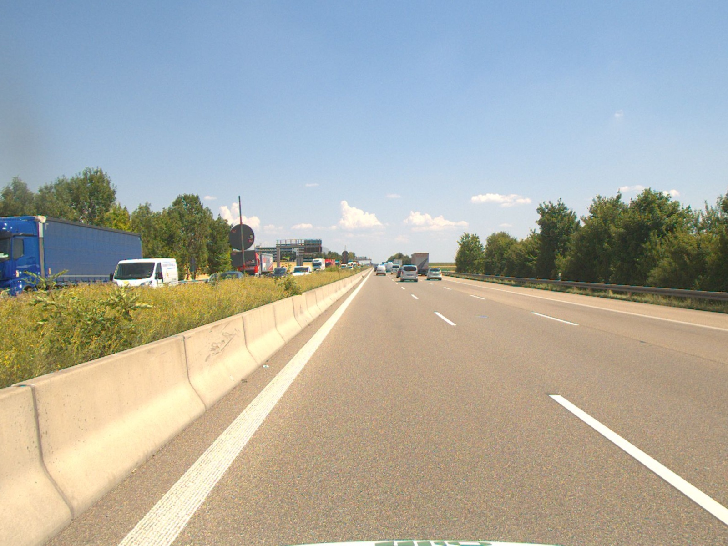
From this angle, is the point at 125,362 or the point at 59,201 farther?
the point at 59,201

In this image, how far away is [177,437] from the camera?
668 centimetres

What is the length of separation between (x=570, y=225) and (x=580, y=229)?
8746mm

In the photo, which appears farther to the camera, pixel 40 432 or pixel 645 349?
pixel 645 349

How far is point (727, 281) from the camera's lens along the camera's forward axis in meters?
34.3

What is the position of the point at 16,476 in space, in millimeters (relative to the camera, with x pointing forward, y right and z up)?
(4213, -1950, -1087)

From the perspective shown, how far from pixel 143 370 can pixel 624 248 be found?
45771 millimetres

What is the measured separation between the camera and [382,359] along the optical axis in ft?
41.4

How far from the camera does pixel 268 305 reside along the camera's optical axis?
14324 mm

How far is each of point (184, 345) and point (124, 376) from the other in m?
1.89

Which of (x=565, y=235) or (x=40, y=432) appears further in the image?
(x=565, y=235)

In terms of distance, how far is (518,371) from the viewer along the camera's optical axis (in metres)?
11.2

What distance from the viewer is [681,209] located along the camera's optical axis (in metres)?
47.0

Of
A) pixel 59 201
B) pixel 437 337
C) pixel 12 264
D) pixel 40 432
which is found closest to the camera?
pixel 40 432

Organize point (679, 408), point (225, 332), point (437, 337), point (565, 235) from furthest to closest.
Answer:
1. point (565, 235)
2. point (437, 337)
3. point (225, 332)
4. point (679, 408)

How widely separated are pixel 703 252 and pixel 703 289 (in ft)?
6.76

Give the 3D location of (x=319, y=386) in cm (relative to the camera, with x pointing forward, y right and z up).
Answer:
(964, -59, -142)

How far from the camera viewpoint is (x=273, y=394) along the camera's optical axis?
9.09 meters

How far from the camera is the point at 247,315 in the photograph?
11758 mm

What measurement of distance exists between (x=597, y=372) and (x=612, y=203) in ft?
152

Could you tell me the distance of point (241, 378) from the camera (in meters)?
10.00

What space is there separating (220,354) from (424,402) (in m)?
2.85

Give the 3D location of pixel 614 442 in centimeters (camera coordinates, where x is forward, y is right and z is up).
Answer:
(656, 226, -146)
